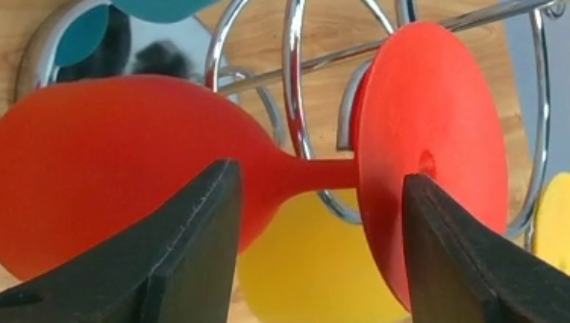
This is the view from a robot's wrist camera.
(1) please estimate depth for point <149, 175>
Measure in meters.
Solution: 0.196 meters
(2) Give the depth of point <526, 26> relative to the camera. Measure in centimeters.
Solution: 85.5 centimeters
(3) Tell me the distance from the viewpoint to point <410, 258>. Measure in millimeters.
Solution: 125 millimeters
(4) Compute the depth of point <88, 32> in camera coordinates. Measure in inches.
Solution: 14.6 inches
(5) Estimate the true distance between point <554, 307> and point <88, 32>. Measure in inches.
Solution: 13.4 inches
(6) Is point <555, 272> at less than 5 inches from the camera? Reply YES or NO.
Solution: YES
